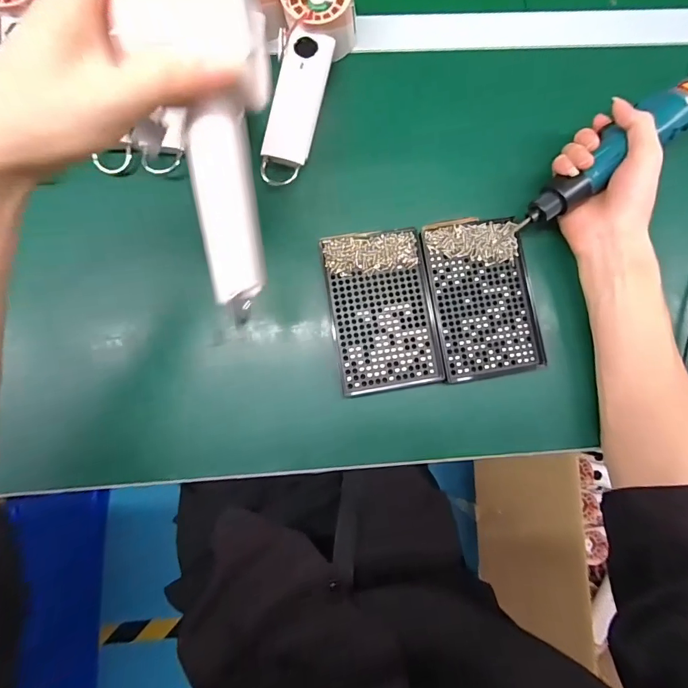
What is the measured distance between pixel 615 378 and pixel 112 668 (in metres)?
1.283

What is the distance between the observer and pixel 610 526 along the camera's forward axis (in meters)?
0.347

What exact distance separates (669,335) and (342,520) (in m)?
0.355

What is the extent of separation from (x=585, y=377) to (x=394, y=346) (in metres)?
0.174

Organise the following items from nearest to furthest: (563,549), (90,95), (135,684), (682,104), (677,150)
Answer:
(90,95)
(682,104)
(677,150)
(563,549)
(135,684)

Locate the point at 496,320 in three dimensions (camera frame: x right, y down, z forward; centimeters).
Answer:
(13.6, -2.2, 35.2)

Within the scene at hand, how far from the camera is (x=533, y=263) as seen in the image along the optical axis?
0.376 metres

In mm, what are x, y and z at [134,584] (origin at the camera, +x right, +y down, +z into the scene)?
(-523, 605, 1168)

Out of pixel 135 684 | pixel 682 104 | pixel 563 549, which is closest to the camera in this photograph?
pixel 682 104

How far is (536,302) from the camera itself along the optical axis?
14.93 inches

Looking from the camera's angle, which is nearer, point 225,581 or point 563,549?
point 225,581

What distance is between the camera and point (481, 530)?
877mm

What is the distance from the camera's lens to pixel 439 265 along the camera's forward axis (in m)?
0.356

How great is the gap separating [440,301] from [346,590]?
29.3 cm

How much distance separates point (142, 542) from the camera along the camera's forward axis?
46.76 inches

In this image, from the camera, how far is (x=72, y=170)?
0.390m

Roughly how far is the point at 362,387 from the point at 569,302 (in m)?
0.204

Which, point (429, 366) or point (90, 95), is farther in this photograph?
point (429, 366)

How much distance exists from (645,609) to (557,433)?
0.147 m

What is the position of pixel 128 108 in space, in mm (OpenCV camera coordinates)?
(-101, -112, 196)

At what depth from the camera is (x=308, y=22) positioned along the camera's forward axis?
0.338 meters

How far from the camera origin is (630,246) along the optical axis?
297 millimetres

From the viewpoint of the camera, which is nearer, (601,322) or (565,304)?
(601,322)
